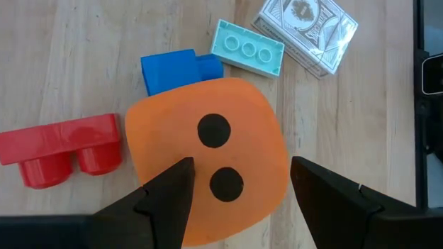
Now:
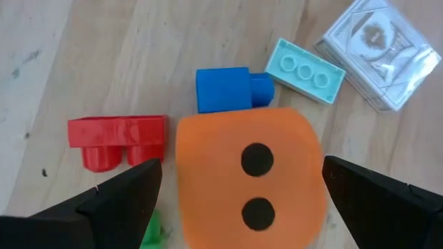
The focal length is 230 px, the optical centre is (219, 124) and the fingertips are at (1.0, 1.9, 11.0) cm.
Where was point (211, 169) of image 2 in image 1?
[169, 147]
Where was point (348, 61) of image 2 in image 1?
[285, 34]
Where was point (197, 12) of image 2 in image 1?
[130, 0]
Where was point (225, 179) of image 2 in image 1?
[185, 155]
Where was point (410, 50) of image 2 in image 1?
[333, 19]
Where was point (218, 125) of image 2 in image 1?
[170, 101]
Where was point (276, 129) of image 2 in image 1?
[229, 95]
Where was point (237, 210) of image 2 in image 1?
[205, 184]
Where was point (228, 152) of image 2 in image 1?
[184, 127]
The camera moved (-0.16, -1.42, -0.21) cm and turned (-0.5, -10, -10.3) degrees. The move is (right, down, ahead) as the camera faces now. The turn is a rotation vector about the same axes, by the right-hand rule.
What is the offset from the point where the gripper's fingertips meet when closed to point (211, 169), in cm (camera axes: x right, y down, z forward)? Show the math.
In image 1: (169, 147)
Lens distortion: small
Corrected for the turn = (169, 147) rotated by (0.5, 10, 10.3) degrees = (207, 139)
Parallax in y = 139 - 169 = -30 px
Pixels from centre = 139 - 124 = 15 px
Depth = (focal length · move down - pixels from centre · move ahead) / parallax = (230 · (-1.42) - 15 · (-0.21)) / (-30) = (-326.6 - (-3.15)) / (-30) = -323.45 / (-30) = 10.8 cm
Right of the camera = (x - centre x) · depth / focal length = (211 - 219) · 10.8 / 230 = -0.4 cm
Down from the camera = (y - centre y) · depth / focal length = (169 - 124) · 10.8 / 230 = 2.1 cm
From the fingertips = (right, down, depth) - fingertips = (-0.4, 2.1, 10.8) - (1.0, 1.9, 11.0) = (-1.4, 0.2, -0.2) cm
Is that point where the fingertips would close? yes
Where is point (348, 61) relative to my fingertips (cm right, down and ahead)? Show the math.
In image 1: (285, 34)
Lens distortion: small
Corrected for the turn = (285, 34) rotated by (0.5, 10, 10.3) degrees = (348, 43)
Parallax in y = 43 - 61 = -18 px
Pixels from centre = 43 - 124 = -81 px
Depth = (focal length · move down - pixels from centre · move ahead) / parallax = (230 · (-1.42) - (-81) · (-0.21)) / (-18) = (-326.6 - 17.01) / (-18) = -343.61 / (-18) = 19.1 cm
Right of the camera = (x - centre x) · depth / focal length = (348 - 219) · 19.1 / 230 = 10.7 cm
Down from the camera = (y - centre y) · depth / focal length = (61 - 124) · 19.1 / 230 = -5.2 cm
From the fingertips = (right, down, depth) - fingertips = (10.7, -5.2, 19.1) - (1.0, 1.9, 11.0) = (9.7, -7.1, 8.1) cm
Is that point where the fingertips would close? no
